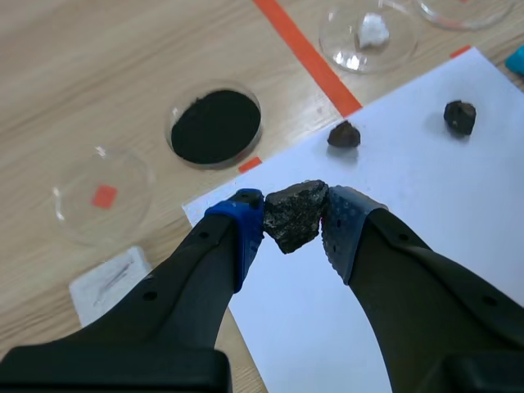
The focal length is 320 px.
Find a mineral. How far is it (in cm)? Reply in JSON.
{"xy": [296, 211], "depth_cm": 13.0}
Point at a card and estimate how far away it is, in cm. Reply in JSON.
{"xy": [110, 282], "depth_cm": 24.5}
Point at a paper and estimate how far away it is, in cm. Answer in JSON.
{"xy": [426, 188], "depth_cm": 25.2}
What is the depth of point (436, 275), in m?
0.076
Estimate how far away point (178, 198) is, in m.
0.277
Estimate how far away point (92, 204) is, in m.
0.287
